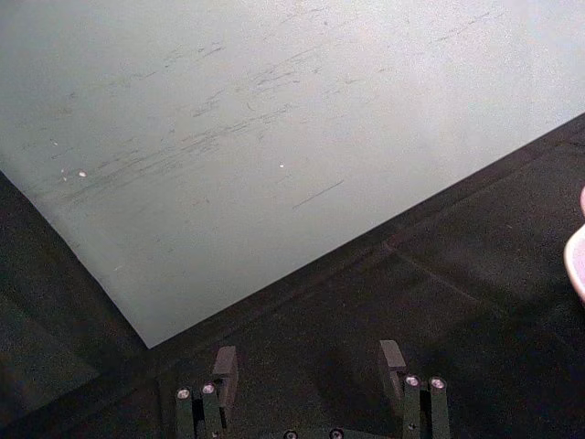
**Question:** From where this photo was taken, how far away is the point at (430, 347)?
[a] 11.4 inches [b] 4.2 inches [c] 6.9 inches [d] 18.8 inches
**Answer:** [a]

**Question:** From where this photo was taken, how far away is the point at (547, 140)?
[a] 19.3 inches [b] 12.2 inches [c] 7.7 inches
**Answer:** [a]

**Question:** From where this photo was taken, how far away is the point at (568, 40)?
[a] 63.0 inches [b] 34.2 inches
**Answer:** [b]

**Question:** From where this photo was taken, how far away is the point at (79, 16)?
[a] 13.6 inches [b] 21.1 inches
**Answer:** [b]

**Question:** From where this photo was taken, how far away is the point at (313, 103)?
[a] 45.2 inches [b] 27.5 inches [c] 16.7 inches
**Answer:** [b]

**Question:** From where this photo was taken, how far away is the point at (213, 358)?
[a] 6.6 inches [b] 14.2 inches [c] 3.1 inches [d] 30.3 inches
**Answer:** [b]

**Question:** At what distance from the camera does the point at (478, 129) appear?
[a] 33.6 inches [b] 56.5 inches [c] 95.0 inches
**Answer:** [a]

**Question:** What's the straight distance from the point at (478, 129) over to the point at (568, 40)?
[a] 8.8 inches [b] 12.4 inches [c] 6.2 inches
**Answer:** [b]

